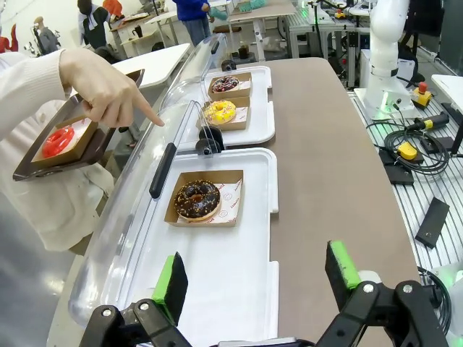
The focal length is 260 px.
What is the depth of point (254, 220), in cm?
48.1
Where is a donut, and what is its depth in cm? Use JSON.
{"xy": [197, 202], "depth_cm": 50.5}
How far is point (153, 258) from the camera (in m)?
0.464
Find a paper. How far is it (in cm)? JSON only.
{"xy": [230, 191], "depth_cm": 54.1}
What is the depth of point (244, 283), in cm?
39.9
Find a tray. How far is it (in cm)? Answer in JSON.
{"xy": [259, 130], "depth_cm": 66.0}
